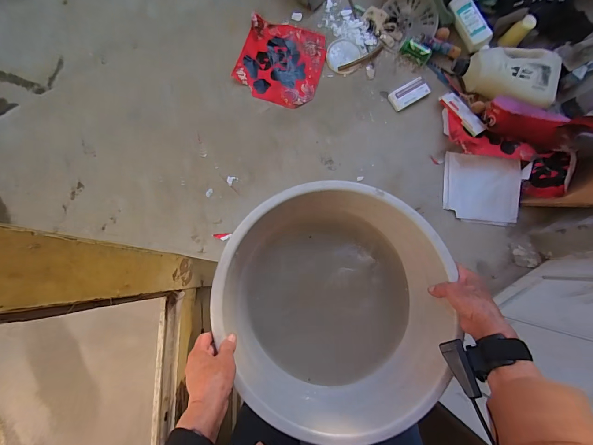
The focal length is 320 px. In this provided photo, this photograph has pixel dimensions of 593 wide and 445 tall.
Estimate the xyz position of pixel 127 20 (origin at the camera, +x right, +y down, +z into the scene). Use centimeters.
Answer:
(-68.3, -81.5, 129.7)

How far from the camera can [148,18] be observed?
4.253ft

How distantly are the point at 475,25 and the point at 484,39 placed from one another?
0.215ft

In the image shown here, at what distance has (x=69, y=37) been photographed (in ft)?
4.219

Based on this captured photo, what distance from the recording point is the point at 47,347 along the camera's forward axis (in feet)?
3.564

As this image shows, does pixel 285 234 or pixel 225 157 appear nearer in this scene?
pixel 285 234

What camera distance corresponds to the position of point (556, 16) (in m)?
1.258

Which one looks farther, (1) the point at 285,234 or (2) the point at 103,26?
(2) the point at 103,26

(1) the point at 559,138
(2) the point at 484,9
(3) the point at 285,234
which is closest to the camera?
(3) the point at 285,234

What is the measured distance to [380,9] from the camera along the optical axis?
4.153 ft

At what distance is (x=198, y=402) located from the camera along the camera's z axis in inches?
14.38

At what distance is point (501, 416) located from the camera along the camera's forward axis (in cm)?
35.6

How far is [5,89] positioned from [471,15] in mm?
1831

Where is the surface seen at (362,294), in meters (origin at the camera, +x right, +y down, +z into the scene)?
(0.117, 0.127, 0.567)

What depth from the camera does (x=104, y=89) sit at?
1233 millimetres

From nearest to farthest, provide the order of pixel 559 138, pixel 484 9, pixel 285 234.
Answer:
1. pixel 285 234
2. pixel 559 138
3. pixel 484 9

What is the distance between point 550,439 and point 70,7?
1.860m

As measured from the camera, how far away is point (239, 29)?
125.9cm

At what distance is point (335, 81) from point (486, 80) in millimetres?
551

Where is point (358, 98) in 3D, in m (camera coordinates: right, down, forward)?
(0.242, -0.486, 1.259)

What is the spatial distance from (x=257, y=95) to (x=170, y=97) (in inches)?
13.01

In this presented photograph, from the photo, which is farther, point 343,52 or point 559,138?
point 343,52

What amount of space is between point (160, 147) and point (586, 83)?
1.683 metres
